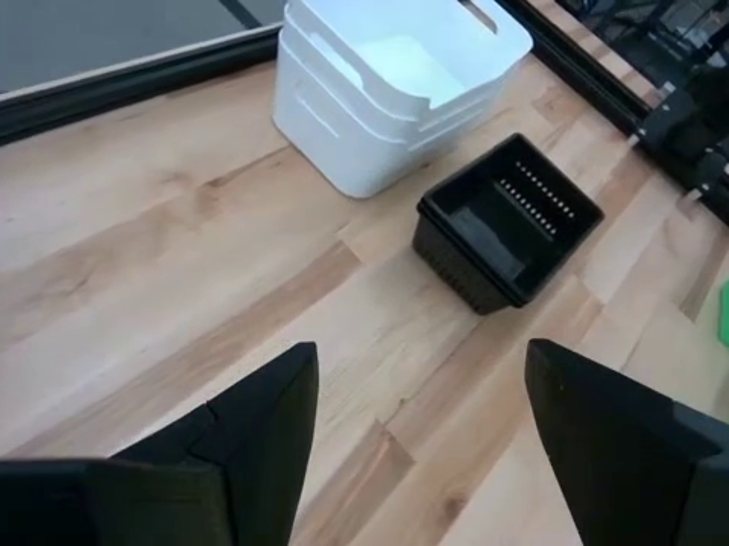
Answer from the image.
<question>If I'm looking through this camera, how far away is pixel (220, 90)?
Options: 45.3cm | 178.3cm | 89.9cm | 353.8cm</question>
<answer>45.3cm</answer>
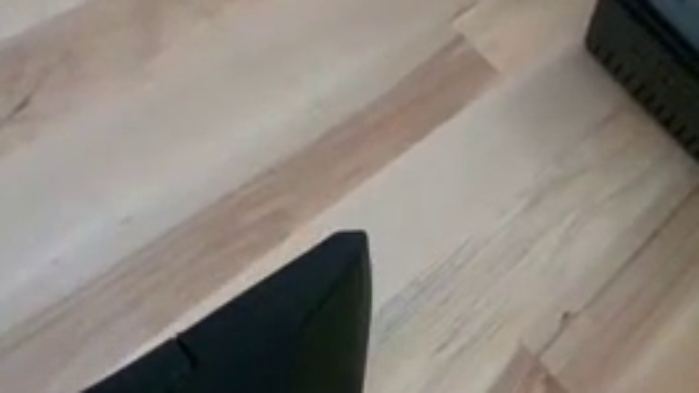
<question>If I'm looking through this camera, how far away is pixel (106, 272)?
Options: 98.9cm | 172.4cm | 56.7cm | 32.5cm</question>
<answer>32.5cm</answer>
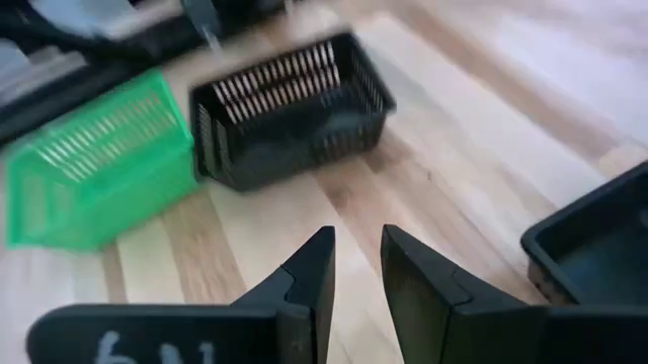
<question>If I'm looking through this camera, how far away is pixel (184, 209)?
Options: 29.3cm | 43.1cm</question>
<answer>29.3cm</answer>
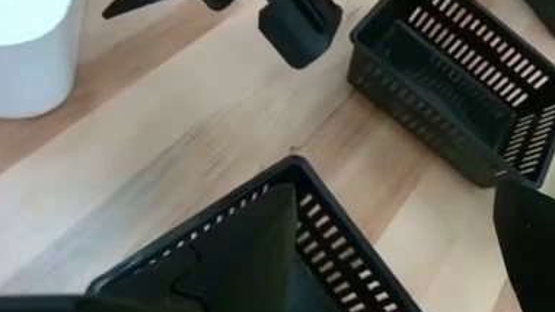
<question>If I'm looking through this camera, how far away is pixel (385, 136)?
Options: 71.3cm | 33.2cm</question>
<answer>33.2cm</answer>
